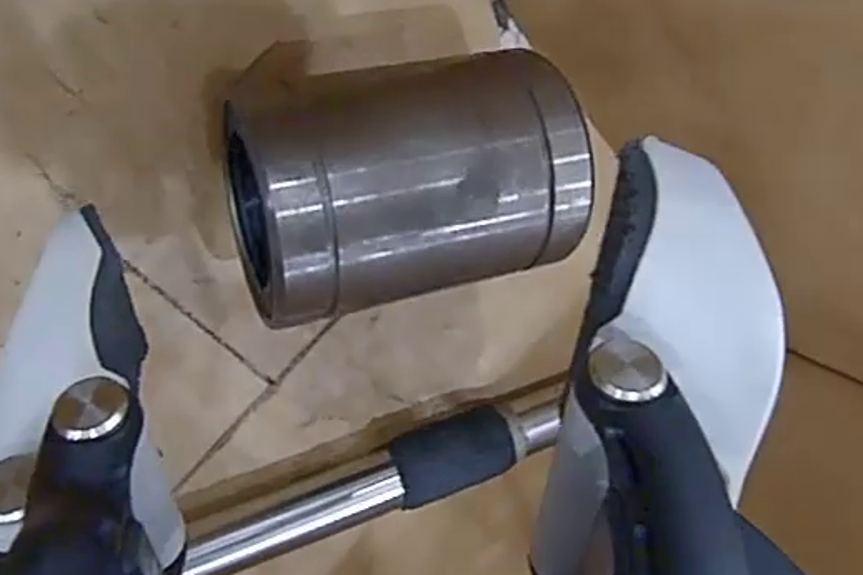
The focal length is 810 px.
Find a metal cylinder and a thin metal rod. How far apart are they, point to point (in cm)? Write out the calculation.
Metal cylinder: pixel (377, 185), depth ≈ 15.0 cm
Thin metal rod: pixel (317, 515), depth ≈ 19.5 cm
Gap in the image plane ≈ 8.1 cm
Depth gap = 19.5 − 15.0 = 4.5 cm
Total distance = √(gap in the image plane² + depth gap²) = √(8.1² + 4.5²) = 9.3 cm
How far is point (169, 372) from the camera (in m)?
0.189
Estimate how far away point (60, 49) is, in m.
0.166
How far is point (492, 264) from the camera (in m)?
0.167
